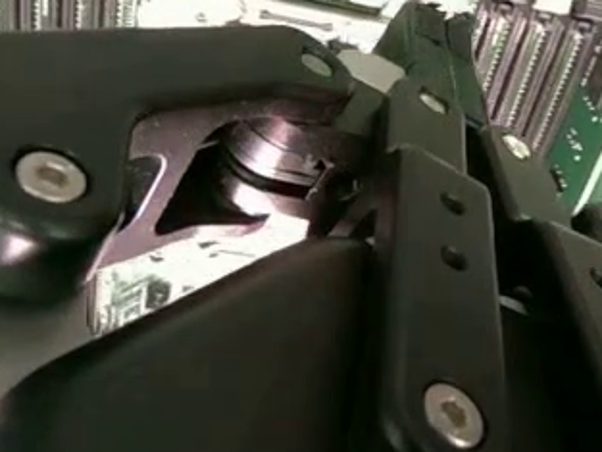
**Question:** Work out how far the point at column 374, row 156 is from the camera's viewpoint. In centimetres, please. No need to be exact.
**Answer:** Close to 12 centimetres.

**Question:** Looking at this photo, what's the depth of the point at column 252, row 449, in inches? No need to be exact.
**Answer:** Looks like 3 inches.

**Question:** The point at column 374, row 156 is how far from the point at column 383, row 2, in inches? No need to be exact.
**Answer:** Close to 3 inches.

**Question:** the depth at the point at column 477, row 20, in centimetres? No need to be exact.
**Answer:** Maybe 19 centimetres.

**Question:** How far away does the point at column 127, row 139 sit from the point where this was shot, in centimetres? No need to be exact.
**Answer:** About 9 centimetres.

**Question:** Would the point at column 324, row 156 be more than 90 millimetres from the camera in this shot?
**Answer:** Yes.

